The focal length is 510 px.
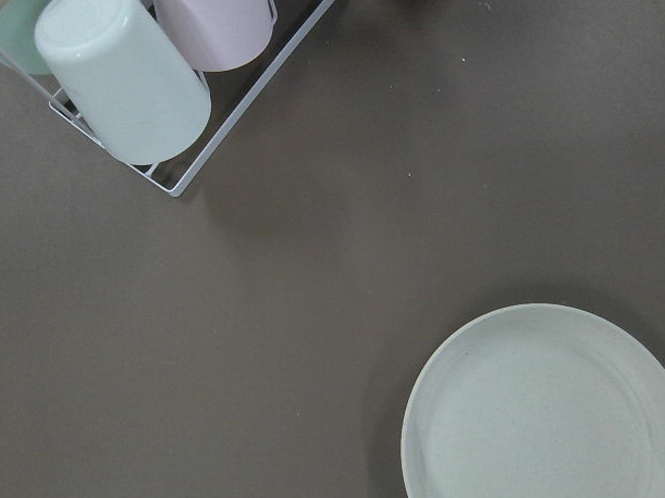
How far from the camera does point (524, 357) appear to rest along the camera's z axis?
0.370 m

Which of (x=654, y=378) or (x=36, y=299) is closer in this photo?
(x=654, y=378)

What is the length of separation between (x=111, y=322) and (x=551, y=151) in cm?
36.8

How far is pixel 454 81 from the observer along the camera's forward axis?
0.417 meters

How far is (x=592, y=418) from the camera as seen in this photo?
14.16 inches

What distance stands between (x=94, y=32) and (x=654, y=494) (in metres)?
0.444

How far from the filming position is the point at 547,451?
35.8 cm

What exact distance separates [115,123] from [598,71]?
372 mm

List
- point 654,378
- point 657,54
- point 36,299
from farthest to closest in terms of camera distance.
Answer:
point 657,54 → point 36,299 → point 654,378

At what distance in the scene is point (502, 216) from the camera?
1.296ft

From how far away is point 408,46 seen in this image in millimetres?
423

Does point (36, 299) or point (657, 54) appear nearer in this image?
point (36, 299)

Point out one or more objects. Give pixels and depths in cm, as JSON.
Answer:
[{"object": "plate", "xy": [546, 419], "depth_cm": 36.2}]

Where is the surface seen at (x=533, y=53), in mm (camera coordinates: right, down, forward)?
(166, -162, 421)

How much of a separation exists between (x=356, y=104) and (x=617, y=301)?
25.3 cm

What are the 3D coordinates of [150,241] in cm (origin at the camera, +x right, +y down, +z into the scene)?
(-14.2, -0.6, 39.5)

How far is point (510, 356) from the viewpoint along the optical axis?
37.1cm

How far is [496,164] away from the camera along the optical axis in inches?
15.86
